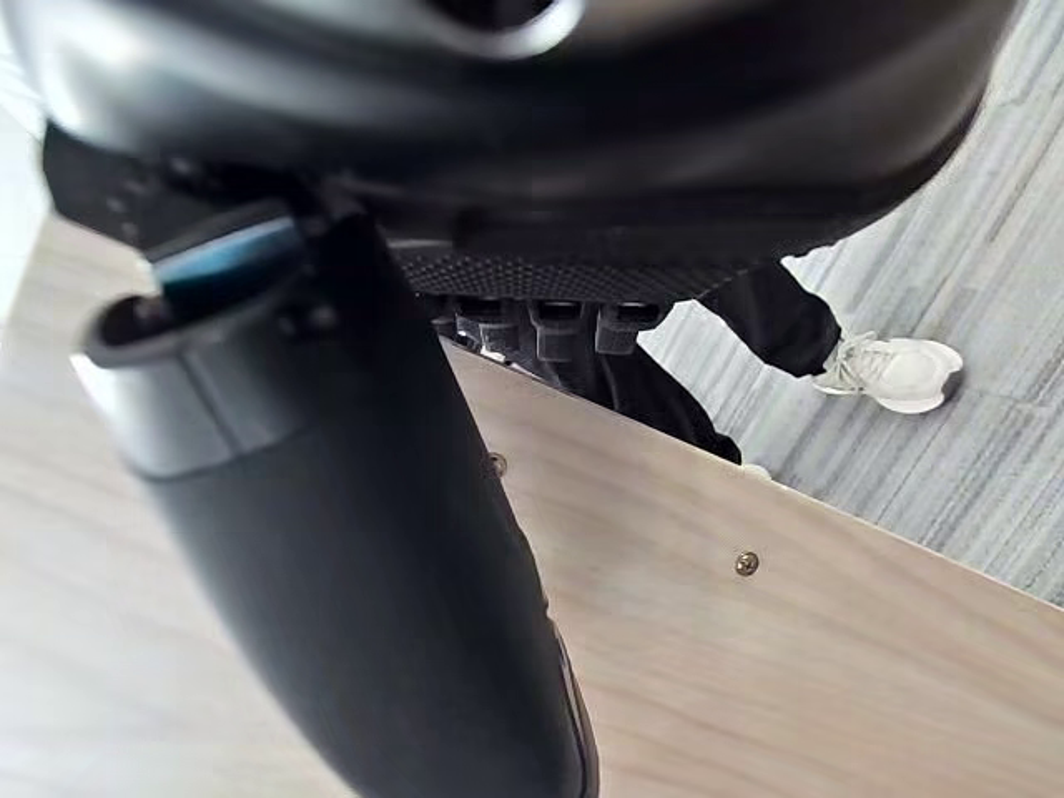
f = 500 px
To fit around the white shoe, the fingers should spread 12.2 centimetres.
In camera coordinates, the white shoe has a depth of 87.2 centimetres.
